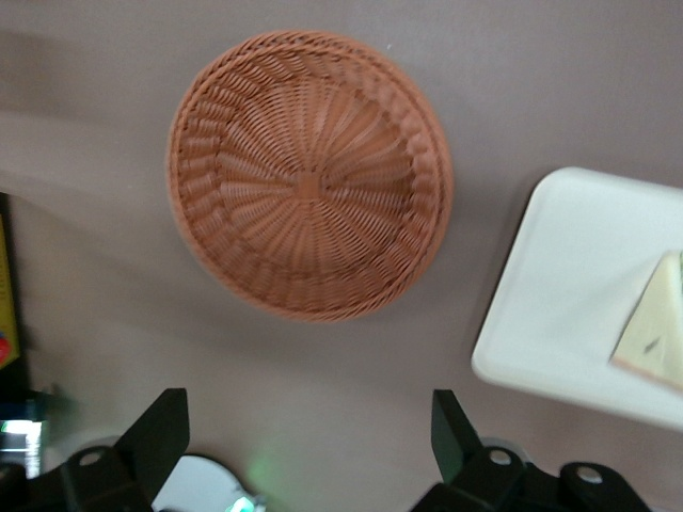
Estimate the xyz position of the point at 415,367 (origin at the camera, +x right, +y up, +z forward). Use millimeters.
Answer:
(92, -137, 536)

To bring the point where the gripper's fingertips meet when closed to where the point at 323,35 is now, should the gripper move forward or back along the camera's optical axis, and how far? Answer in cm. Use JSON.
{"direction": "forward", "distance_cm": 19.2}

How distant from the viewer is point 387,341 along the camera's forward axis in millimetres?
529

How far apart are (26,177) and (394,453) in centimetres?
61.8

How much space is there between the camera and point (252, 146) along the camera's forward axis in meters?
0.451

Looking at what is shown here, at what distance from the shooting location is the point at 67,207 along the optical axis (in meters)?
0.530

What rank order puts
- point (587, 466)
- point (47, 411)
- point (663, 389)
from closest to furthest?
point (587, 466) → point (663, 389) → point (47, 411)

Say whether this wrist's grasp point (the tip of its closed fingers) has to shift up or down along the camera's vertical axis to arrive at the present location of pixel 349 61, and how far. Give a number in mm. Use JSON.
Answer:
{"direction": "up", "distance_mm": 231}

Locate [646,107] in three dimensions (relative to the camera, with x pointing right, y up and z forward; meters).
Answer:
(0.284, 0.146, 0.388)

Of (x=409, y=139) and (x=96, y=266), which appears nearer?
(x=409, y=139)

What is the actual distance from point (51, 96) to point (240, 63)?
0.861ft

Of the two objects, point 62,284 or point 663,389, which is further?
point 62,284

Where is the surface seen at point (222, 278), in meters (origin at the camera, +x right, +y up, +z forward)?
(-0.139, -0.020, 0.470)

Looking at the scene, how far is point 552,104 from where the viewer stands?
0.399 m

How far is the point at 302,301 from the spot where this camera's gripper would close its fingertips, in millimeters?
317

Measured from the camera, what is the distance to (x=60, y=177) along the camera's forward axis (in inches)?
20.30

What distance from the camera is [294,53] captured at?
37.4 centimetres

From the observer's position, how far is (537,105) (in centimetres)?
40.2

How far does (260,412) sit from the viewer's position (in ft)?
1.996

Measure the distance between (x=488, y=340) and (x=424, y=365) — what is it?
0.285 feet

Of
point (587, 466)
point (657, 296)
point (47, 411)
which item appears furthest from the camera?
point (47, 411)

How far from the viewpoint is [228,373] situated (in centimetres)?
59.1

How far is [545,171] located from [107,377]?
666mm

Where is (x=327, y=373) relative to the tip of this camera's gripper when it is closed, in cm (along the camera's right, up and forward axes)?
(-1.1, -10.0, 39.9)

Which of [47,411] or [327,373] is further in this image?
[47,411]

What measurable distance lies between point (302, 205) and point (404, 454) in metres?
0.390

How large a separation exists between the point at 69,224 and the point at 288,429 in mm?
413
